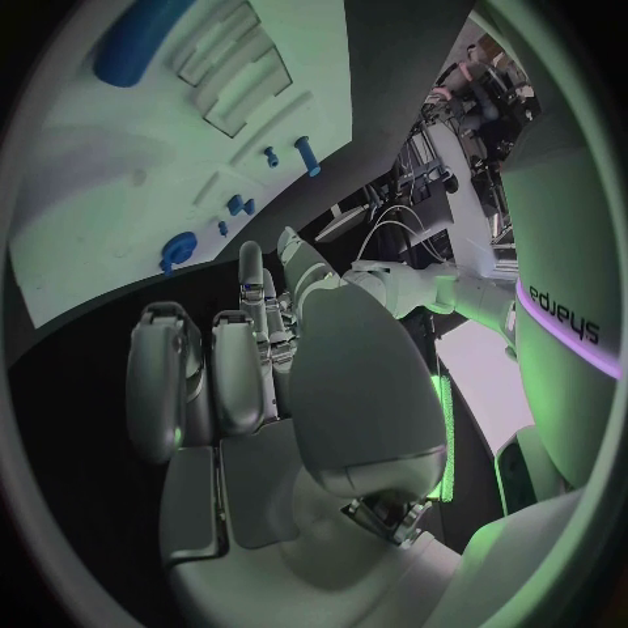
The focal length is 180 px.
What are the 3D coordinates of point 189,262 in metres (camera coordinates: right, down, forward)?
(-0.262, -0.090, 0.326)

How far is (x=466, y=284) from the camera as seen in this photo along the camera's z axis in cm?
36.2

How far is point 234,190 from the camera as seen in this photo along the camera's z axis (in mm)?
212

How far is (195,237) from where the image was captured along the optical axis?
0.25 metres

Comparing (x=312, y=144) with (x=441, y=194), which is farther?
(x=441, y=194)

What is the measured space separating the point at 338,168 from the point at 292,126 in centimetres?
23.6

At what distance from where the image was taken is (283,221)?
0.51 meters

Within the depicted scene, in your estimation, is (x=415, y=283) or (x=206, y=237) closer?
(x=206, y=237)

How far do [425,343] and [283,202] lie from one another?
0.71 metres

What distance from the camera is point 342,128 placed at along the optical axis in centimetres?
21.5

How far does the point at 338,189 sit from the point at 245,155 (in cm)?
41.2

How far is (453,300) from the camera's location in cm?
39.5

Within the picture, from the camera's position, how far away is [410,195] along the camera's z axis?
1.24 metres

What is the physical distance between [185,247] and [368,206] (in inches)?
65.44

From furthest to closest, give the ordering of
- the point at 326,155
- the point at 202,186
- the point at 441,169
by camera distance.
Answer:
the point at 441,169
the point at 326,155
the point at 202,186

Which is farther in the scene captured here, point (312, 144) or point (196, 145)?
point (312, 144)

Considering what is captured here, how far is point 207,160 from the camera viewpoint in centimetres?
14.0

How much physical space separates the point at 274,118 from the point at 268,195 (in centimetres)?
16.1

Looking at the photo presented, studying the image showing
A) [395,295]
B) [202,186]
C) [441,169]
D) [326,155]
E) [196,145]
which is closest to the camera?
[196,145]

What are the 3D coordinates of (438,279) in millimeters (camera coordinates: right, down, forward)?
(361, -77, 409)

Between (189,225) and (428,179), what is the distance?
175.7 cm

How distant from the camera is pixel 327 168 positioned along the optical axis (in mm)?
329

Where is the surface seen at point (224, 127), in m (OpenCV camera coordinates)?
(-0.069, -0.121, 0.102)
